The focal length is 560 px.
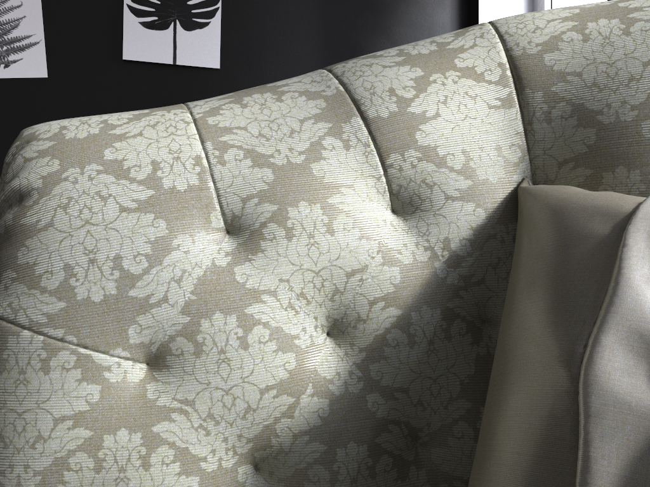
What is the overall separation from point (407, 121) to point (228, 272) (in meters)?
0.30

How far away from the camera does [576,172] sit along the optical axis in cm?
71

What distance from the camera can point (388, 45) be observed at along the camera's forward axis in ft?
8.82

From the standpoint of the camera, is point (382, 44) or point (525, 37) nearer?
point (525, 37)

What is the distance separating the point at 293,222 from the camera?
0.68m

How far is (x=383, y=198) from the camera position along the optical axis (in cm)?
73

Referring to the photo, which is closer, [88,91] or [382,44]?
[88,91]

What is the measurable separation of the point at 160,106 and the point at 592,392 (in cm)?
231

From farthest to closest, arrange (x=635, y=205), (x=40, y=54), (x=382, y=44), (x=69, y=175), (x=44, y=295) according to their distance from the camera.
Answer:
1. (x=382, y=44)
2. (x=40, y=54)
3. (x=69, y=175)
4. (x=44, y=295)
5. (x=635, y=205)

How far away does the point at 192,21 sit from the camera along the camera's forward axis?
2.43 meters

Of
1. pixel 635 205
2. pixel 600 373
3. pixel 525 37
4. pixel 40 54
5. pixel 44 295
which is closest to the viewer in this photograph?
pixel 600 373

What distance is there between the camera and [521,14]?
2.78ft

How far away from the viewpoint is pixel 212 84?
8.12 ft

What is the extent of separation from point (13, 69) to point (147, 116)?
1909mm

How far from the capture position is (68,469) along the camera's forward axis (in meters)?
0.59

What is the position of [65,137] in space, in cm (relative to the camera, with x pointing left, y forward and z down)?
(32, 70, -15)

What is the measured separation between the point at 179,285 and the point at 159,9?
2127 mm

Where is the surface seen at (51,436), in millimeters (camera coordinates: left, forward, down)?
(289, 594, 192)

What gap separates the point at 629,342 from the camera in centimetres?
44

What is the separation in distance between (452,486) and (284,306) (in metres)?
0.31

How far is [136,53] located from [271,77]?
0.58m

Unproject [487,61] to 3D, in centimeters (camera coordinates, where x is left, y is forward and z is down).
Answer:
(-22, 78, -27)
